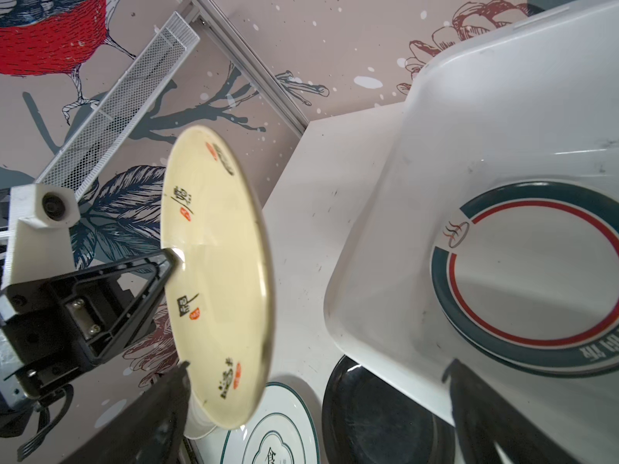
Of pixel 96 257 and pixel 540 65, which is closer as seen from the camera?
pixel 540 65

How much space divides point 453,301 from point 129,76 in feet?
2.09

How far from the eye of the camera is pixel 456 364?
0.09 meters

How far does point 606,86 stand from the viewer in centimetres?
22.1

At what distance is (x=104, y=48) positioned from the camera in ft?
1.67

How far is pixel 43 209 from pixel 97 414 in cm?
60.8

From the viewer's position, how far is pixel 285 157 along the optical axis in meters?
0.79

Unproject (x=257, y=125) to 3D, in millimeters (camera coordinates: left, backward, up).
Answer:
(140, -719, 274)

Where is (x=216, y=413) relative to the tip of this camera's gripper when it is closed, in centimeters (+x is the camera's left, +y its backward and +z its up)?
(5.3, -4.8, -4.2)

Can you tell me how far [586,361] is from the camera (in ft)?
0.64

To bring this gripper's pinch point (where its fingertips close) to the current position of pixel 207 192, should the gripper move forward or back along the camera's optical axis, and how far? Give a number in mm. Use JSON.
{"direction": "forward", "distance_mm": 56}

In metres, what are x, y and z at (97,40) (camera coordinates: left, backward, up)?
(0.397, -0.501, 0.337)

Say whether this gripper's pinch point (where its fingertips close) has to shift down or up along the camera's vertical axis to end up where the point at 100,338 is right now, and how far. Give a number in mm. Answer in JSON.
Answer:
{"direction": "down", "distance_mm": 21}

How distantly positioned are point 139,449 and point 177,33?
2.053 feet

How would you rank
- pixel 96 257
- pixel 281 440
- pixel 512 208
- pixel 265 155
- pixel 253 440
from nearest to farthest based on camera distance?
pixel 512 208 → pixel 281 440 → pixel 253 440 → pixel 96 257 → pixel 265 155

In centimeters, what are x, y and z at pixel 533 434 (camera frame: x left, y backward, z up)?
(-5.4, -6.1, -4.6)

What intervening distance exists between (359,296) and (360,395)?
148 mm

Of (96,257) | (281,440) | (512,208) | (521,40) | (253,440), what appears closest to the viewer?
(521,40)

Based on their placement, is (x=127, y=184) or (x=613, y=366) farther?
(x=127, y=184)

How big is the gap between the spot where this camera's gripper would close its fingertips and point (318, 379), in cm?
30.5

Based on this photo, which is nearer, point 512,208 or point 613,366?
point 613,366

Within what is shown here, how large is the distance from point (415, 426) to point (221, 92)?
71.6 cm

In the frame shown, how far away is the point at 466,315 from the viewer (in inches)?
10.29

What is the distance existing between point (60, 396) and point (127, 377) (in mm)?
545

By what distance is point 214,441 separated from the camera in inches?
16.96

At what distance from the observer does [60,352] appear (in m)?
0.19

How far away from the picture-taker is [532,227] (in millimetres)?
266
